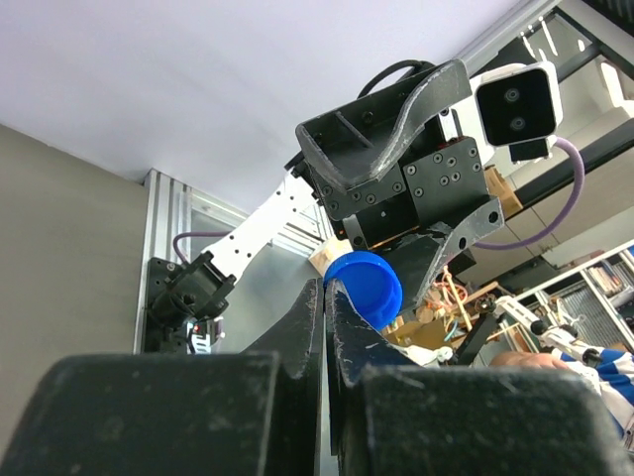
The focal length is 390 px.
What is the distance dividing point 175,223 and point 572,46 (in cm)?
415.5

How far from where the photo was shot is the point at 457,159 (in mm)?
237

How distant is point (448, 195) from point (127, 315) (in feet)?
1.697

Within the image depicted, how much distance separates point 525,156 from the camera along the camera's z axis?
0.249 meters

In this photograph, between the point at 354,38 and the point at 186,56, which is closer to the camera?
the point at 186,56

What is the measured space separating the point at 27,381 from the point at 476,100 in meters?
0.542

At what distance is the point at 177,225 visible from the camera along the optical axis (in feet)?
2.447

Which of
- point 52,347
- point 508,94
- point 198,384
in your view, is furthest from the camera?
point 52,347

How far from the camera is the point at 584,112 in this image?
11.017ft

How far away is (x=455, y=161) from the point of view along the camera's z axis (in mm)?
236

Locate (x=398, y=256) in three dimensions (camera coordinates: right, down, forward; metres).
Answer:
(0.041, 0.010, 0.208)

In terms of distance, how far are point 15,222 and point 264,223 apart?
0.341m

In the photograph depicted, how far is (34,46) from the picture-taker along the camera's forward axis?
54.8cm

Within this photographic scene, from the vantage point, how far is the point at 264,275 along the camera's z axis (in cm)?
86.8

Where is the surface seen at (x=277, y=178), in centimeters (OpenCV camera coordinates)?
(-9.8, -13.3, 86.4)

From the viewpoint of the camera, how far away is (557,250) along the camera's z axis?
3223 millimetres

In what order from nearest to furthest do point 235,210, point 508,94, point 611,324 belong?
point 508,94 → point 235,210 → point 611,324

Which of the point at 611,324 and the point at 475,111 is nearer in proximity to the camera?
the point at 475,111

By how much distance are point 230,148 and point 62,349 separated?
0.452m

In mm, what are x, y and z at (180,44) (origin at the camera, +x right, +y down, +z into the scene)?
(-218, -300, 593)

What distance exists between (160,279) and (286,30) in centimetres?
45.3

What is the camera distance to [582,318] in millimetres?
2727

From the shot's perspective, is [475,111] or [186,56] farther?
[186,56]
